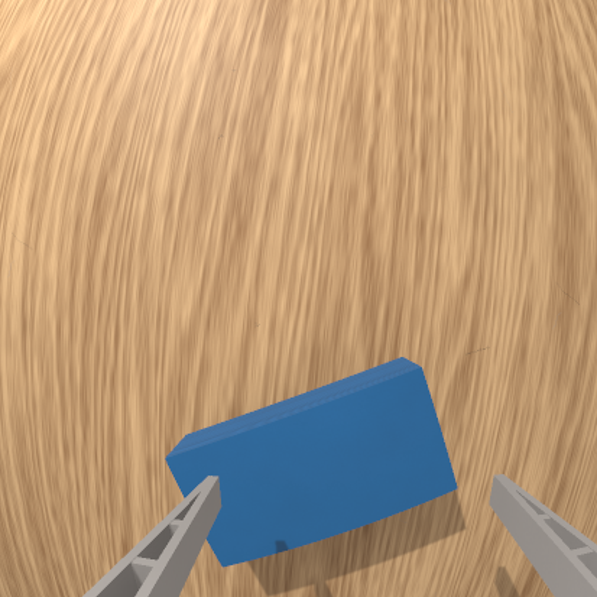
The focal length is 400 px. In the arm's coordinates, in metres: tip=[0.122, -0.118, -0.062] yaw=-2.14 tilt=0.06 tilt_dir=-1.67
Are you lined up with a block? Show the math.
Block: pixel (318, 463)
Going straight down, the gripper lands at: (347, 455)
Gap right in the picture ≈ -0.011 m
Gap up in the picture ≈ -0.003 m
Picture right, in the arm's axes = (cos(yaw), sin(yaw)) = (cos(-2.14), sin(-2.14)) = (-0.539, -0.842)
Picture up, in the arm's axes = (-sin(yaw), cos(yaw)) = (0.842, -0.539)
Move = gap right · picture right + gap up · picture up = -0.011 · (-0.539, -0.842) + (-0.003) · (0.842, -0.539) = (0.003, 0.011) m
Goal = tip + move = (0.122, -0.118) + (0.003, 0.011) = (0.125, -0.107) m
Length of the move = √(0.003² + 0.011²) = 0.011 m
Lined up (within 0.02 m)? 0.011 < 0.02, so yes
